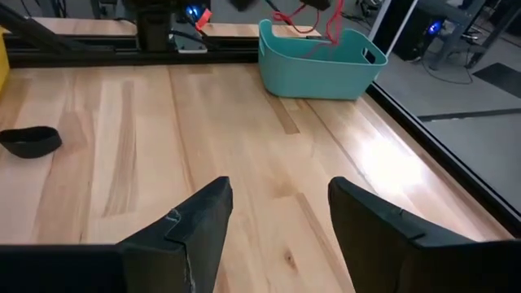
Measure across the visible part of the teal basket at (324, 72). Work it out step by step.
Physical span ≈ 19.4 cm
Opposite edges: (259, 56), (380, 70)
Span in the image = sqrt((380 - 259)^2 + (70 - 56)^2) = 122 px
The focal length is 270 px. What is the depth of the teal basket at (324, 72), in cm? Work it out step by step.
Depth = focal length * physical span / span in the image = 270 * 19.4 / 122 = 42.9 cm
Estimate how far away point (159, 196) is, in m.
0.275
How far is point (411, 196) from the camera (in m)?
0.333
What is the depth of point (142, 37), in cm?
42.9
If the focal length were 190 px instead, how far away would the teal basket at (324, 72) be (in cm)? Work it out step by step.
Depth = focal length * physical span / span in the image = 190 * 19.4 / 122 = 30.2 cm
